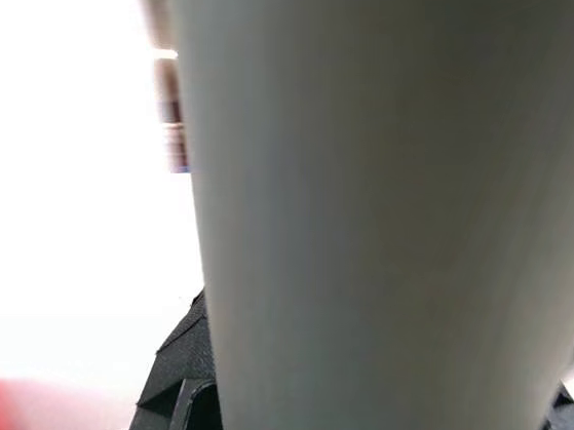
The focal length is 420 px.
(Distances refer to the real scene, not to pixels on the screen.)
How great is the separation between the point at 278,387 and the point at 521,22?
0.166 ft

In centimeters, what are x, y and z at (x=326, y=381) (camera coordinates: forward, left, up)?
(5.4, -0.5, -2.2)

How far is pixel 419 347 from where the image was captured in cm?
5.0

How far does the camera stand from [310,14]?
4.1cm

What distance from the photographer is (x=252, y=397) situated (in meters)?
0.059

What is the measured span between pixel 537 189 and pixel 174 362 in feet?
0.193

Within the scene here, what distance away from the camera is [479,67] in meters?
0.039

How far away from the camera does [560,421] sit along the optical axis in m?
0.060

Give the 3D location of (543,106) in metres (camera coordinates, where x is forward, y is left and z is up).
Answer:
(0.040, -0.025, 0.011)

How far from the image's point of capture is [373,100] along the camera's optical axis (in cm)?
4.1

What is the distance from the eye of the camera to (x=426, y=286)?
0.157 ft

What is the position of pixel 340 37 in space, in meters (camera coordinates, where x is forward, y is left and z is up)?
(0.040, -0.005, 0.017)

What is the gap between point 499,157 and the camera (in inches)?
1.63

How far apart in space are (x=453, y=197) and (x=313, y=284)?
0.019 m

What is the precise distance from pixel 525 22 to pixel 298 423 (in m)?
0.054

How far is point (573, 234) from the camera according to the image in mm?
45

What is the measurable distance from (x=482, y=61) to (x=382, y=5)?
1.1cm

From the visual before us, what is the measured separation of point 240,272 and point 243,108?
0.84 inches
